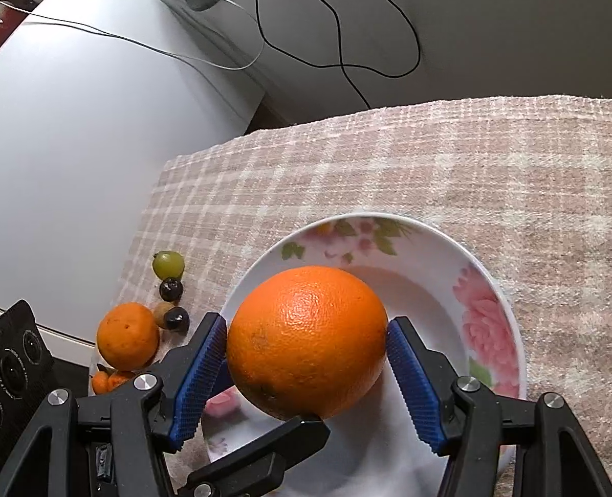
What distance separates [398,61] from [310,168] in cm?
35.6

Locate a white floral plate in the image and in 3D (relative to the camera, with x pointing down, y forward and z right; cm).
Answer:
(489,322), at (2.9, 10.5, 7.1)

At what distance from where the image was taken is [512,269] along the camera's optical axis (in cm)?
13.2

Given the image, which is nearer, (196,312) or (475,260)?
(475,260)

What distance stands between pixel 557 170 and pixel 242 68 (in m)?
0.64

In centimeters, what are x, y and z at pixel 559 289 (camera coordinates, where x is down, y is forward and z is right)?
(2.0, 11.3, 12.0)

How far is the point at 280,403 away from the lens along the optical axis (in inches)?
3.90

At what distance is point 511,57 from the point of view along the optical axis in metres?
0.34

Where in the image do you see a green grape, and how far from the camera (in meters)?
(168, 264), 0.304 meters

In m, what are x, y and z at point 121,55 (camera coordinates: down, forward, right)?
(-0.336, 0.406, -0.325)

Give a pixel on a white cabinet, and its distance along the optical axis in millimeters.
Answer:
(45, 121), 334 millimeters

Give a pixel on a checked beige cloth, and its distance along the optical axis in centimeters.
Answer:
(556,184), 12.8 centimeters

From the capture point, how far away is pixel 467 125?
0.581 feet

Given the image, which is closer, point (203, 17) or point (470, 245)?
point (470, 245)

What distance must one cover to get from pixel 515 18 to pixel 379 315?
1.521 feet

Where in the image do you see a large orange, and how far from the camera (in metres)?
(306, 342), 0.101 metres

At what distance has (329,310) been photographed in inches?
4.25

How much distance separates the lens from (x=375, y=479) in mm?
122

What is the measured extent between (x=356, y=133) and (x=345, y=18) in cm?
30.7

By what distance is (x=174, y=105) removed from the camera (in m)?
0.51

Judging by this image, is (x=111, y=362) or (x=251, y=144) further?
(x=251, y=144)

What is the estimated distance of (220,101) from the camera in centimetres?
58.2
